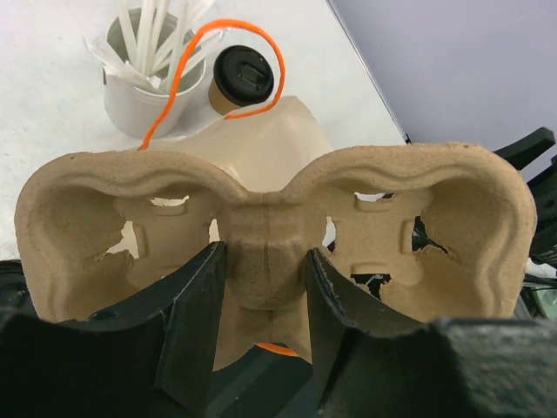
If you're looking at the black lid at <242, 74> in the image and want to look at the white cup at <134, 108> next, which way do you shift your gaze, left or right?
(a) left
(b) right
a
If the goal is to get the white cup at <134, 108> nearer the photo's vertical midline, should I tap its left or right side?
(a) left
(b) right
a
